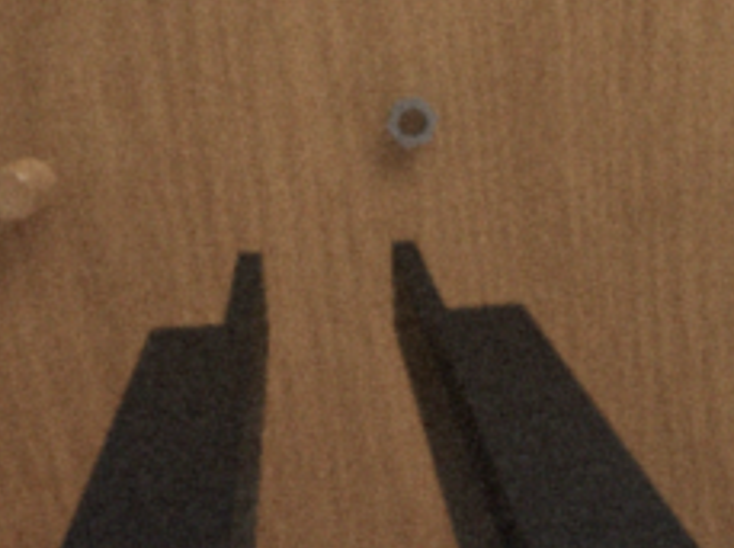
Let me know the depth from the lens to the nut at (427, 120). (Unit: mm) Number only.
261

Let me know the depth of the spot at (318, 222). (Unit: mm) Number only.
278

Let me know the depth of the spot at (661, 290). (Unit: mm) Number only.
299

